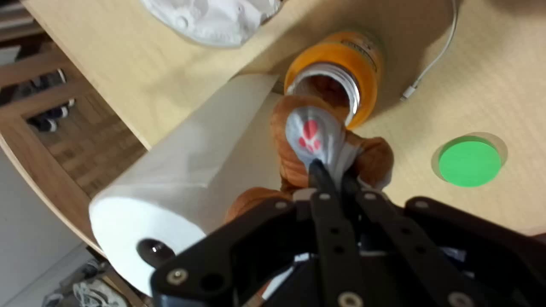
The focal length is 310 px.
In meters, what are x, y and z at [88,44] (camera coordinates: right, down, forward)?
(-0.336, -0.198, 0.566)

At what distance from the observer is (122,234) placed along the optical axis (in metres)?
0.282

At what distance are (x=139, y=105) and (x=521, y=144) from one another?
605 mm

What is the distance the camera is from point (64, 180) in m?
0.713

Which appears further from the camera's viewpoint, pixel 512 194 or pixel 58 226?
pixel 58 226

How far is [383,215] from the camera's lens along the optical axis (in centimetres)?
11.2

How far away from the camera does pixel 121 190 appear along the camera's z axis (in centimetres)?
26.2

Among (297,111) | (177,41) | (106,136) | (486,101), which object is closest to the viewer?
(297,111)

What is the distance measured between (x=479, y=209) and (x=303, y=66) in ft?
1.159

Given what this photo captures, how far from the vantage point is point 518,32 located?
0.344m

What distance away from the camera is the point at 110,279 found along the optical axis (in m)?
1.762

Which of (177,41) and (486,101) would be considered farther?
(177,41)

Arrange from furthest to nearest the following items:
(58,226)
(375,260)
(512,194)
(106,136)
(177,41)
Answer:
(58,226)
(106,136)
(177,41)
(512,194)
(375,260)

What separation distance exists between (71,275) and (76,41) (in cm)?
208.4

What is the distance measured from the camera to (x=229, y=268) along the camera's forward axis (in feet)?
0.296

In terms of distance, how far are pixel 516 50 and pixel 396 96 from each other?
0.435ft

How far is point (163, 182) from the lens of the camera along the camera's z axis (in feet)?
0.860

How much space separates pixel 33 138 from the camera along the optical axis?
68.8 cm

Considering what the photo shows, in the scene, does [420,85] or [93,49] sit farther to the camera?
[93,49]

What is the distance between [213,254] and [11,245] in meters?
2.718

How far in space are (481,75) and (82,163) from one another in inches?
31.84

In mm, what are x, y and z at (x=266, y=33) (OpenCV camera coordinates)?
(-12, -171, 441)

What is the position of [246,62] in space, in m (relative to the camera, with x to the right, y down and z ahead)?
(-0.043, -0.139, 0.471)
